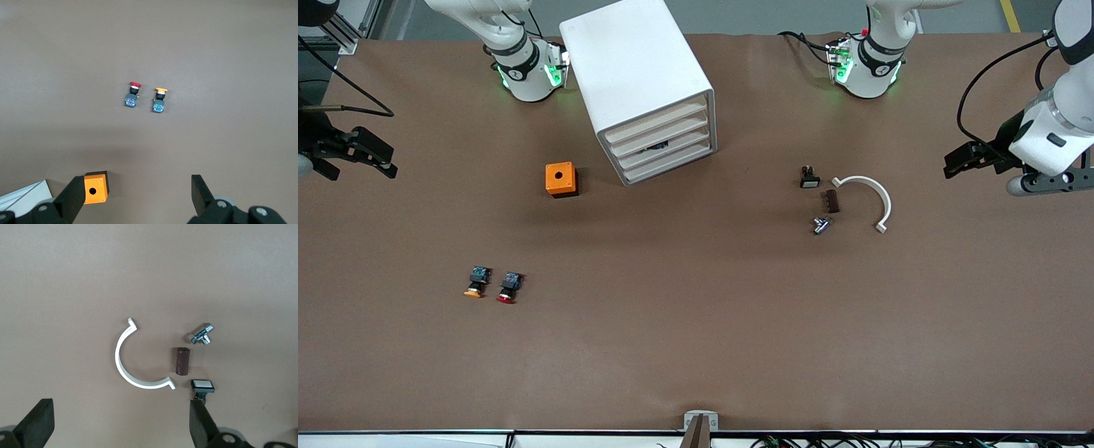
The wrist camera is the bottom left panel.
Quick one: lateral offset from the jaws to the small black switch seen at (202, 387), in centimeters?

To line the gripper up with the small black switch seen at (202, 387), it needs to move 16.8 centimeters to the right.

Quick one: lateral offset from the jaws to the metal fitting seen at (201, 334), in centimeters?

To line the gripper up with the metal fitting seen at (201, 334), it needs to move 15.8 centimeters to the right.

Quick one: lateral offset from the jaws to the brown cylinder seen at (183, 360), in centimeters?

To line the gripper up with the brown cylinder seen at (183, 360), it needs to move 11.9 centimeters to the right.

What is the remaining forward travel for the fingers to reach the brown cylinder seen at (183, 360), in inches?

Along where the gripper points, the separation between its tips and the brown cylinder seen at (183, 360) is 14.6 inches.

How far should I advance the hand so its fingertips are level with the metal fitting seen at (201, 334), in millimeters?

Measured along the approach axis, the fingertips are short of the metal fitting seen at (201, 334) by 365 millimeters.

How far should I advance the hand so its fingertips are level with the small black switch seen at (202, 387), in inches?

In the gripper's forward direction, the gap from the tips to the small black switch seen at (202, 387) measures 14.8 inches.

